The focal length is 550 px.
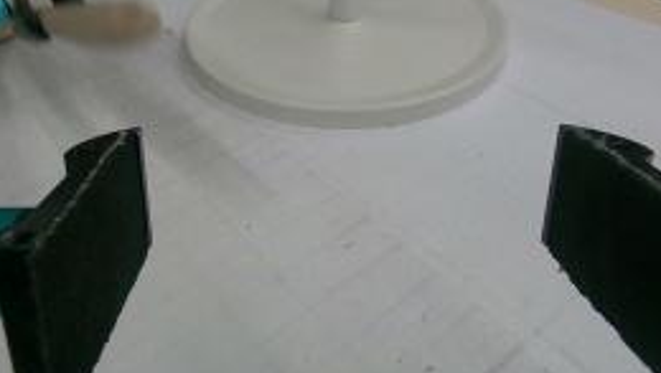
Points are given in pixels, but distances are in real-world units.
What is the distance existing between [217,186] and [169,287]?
0.192ft

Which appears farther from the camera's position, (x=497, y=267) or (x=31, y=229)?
(x=497, y=267)

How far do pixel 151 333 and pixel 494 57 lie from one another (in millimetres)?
235

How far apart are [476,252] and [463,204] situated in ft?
0.091

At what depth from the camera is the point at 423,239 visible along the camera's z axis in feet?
0.770

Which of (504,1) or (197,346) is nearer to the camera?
(197,346)

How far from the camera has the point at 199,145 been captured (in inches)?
11.01

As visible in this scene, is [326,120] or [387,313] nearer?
[387,313]

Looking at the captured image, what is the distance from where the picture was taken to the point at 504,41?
0.331 metres

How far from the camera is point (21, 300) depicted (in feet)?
0.212

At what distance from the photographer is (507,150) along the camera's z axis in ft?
0.905

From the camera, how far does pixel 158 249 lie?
0.230 m

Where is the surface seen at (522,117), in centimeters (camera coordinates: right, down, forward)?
(10.0, -3.6, 29.5)

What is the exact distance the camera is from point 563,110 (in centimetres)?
29.9

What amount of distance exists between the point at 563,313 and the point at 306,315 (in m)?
0.092

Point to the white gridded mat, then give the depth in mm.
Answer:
[324, 216], 244 mm

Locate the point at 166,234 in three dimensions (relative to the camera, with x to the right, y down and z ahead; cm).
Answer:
(-7.1, 2.1, 23.6)

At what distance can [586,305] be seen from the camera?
0.695 ft
